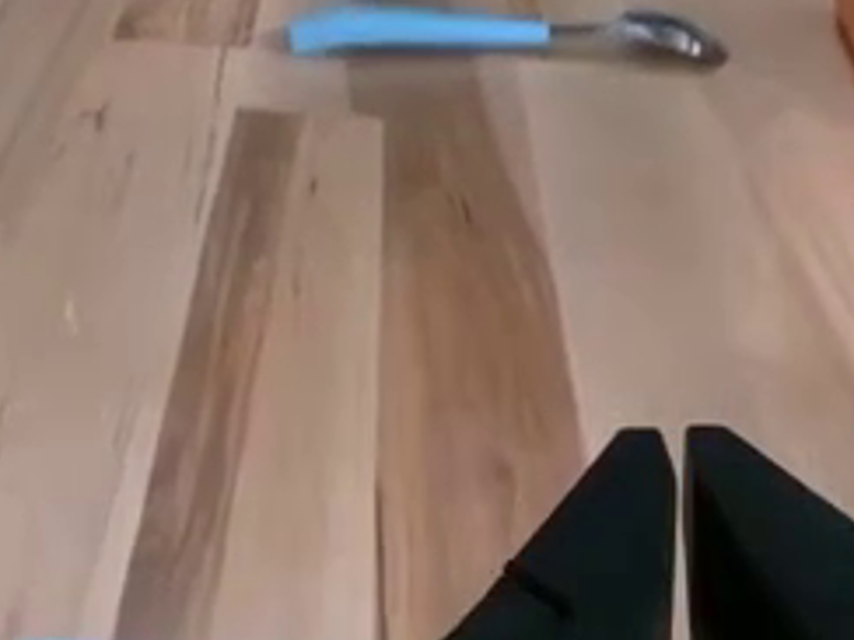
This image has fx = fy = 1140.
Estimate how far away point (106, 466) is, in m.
0.22
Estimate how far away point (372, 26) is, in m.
0.38
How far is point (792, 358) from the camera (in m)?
0.28
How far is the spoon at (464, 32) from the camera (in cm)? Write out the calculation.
Actual span ≈ 15.0 cm
Edges: (292, 26), (715, 41)
Span in the image = √((715 − 292)² + (41 − 26)²) = 423 px
Depth = focal length × actual span ÷ span in the image = 1140 × 15.0 ÷ 423 = 40.4 cm
